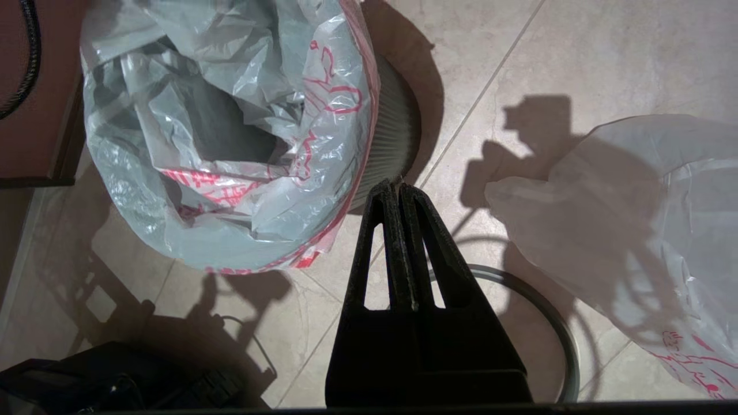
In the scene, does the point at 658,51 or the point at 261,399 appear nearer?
the point at 658,51

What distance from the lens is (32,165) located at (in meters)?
0.672

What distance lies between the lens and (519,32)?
433mm

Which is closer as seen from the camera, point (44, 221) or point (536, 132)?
point (536, 132)

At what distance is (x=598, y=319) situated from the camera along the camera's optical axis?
44.7 cm

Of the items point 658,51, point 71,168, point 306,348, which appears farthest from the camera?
point 71,168

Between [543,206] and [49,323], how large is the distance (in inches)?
40.52

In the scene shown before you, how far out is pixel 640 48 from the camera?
15.60 inches

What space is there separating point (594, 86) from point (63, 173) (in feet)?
2.998

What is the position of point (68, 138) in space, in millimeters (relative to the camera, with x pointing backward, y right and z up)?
(-712, -583, 135)

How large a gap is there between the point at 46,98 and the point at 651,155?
89.4 centimetres

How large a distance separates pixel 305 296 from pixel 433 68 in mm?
380

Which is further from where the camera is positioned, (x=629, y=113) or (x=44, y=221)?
(x=44, y=221)

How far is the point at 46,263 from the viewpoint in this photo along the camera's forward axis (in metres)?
0.806

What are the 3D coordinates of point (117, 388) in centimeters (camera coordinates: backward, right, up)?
(-45.1, -30.9, -21.9)

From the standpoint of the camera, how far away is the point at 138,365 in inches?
23.73

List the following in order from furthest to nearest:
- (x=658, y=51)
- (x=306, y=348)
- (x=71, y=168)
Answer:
(x=71, y=168) > (x=306, y=348) > (x=658, y=51)

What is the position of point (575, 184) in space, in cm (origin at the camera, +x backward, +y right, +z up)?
(-38.7, 21.3, 2.5)

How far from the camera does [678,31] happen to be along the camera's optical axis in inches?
15.12

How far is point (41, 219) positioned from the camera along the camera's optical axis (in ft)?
2.608

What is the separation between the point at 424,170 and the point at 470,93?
111mm

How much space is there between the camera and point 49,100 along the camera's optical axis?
2.154 ft

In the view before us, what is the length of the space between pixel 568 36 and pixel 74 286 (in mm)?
992
